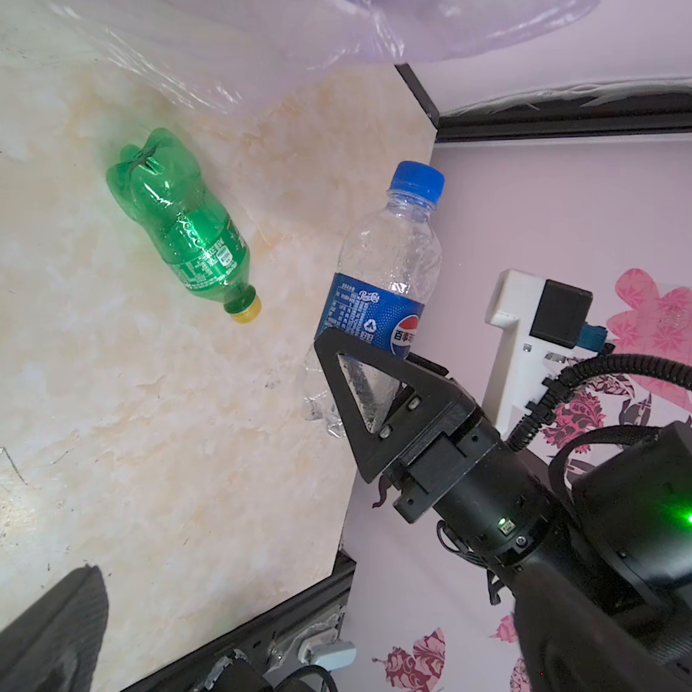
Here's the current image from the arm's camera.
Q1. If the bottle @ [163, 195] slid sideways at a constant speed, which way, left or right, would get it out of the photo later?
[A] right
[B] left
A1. A

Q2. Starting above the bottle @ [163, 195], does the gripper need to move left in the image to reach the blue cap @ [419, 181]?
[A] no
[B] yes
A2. A

